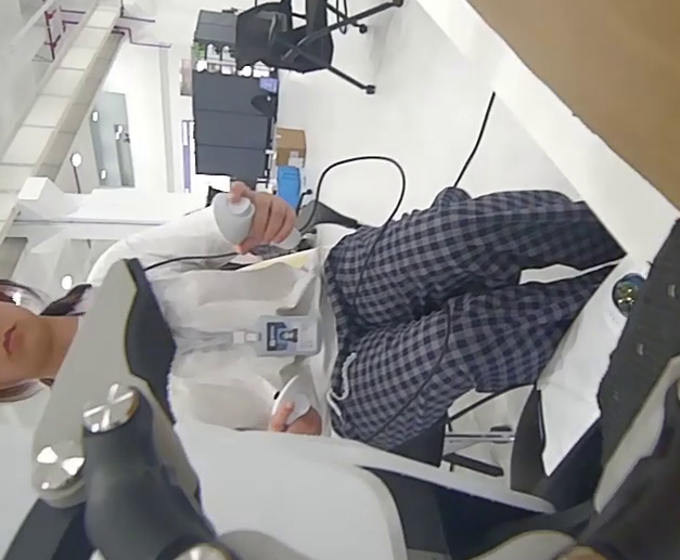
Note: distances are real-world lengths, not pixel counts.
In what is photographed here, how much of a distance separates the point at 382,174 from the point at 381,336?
179.7 centimetres

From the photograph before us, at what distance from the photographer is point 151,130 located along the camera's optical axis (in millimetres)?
5700

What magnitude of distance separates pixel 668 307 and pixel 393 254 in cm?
75.1

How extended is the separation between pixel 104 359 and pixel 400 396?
0.73m

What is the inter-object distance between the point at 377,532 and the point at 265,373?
0.62 metres

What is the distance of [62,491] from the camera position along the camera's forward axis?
0.276ft

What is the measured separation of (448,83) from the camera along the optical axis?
69.83 inches

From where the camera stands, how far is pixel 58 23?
571.9cm

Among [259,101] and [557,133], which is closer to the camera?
[557,133]

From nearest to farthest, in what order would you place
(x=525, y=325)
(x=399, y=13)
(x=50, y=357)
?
(x=525, y=325) → (x=50, y=357) → (x=399, y=13)

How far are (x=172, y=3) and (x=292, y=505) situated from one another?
6.04m

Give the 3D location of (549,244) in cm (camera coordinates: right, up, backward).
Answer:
(29.8, 5.2, -71.7)

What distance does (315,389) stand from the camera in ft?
3.07

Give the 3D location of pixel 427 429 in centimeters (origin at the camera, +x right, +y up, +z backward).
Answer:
(14.0, -24.3, -86.1)

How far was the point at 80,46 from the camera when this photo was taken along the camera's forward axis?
5637 mm

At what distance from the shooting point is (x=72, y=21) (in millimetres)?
5723

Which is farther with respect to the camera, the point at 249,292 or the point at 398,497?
the point at 249,292

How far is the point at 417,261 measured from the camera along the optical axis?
31.36 inches

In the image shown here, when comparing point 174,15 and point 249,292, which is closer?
point 249,292

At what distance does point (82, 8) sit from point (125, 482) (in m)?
6.94

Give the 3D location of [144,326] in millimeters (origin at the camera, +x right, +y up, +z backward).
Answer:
(-38, -9, -108)

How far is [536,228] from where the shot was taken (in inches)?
28.18

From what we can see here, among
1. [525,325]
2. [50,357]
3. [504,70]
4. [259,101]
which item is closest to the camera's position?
[504,70]
